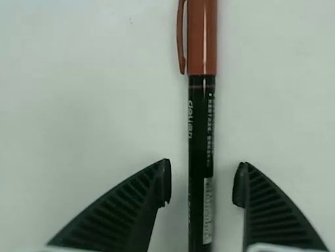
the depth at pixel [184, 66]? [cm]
It's 14 cm away.

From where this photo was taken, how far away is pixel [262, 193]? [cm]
10 cm.

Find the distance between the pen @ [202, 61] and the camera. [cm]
13 cm from the camera.

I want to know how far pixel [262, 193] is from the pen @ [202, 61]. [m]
About 0.06 m apart.

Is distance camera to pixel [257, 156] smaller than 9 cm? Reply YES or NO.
NO

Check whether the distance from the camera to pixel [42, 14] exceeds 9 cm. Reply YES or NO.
YES

